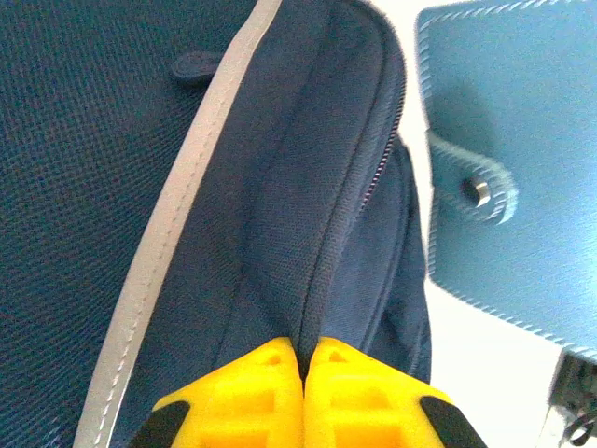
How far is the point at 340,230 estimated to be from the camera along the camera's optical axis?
9.0cm

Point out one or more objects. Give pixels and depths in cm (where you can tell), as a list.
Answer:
- student bag (112,140): 13.5 cm
- teal pouch (504,121)

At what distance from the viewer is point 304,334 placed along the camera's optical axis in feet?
0.284

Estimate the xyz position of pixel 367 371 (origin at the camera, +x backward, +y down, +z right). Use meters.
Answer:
(-0.073, 0.030, 0.014)

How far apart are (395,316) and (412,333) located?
0.53 inches

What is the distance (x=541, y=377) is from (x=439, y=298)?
0.492 feet

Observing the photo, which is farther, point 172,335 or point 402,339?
point 402,339

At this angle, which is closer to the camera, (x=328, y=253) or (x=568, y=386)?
(x=328, y=253)

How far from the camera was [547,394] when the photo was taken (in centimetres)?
35.4

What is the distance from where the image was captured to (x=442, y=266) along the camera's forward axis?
0.147m

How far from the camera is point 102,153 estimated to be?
13.3 centimetres

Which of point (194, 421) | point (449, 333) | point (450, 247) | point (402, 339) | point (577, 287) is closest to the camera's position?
point (194, 421)

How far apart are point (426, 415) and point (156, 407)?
4.5cm

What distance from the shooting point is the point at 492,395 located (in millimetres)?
326

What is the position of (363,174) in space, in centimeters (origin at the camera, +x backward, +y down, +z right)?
(-9.2, -1.2, 1.6)

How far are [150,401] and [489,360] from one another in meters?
0.315

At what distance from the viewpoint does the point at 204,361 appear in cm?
11.6

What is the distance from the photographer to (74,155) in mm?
129
